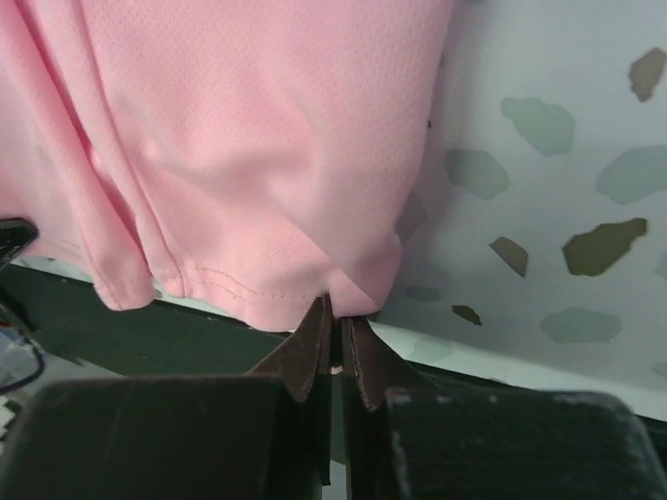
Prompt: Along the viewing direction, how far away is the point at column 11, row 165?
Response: 7.3in

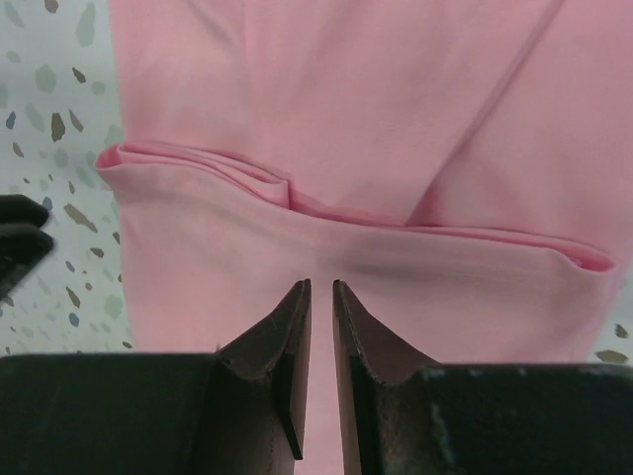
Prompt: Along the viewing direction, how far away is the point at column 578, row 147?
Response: 5.3in

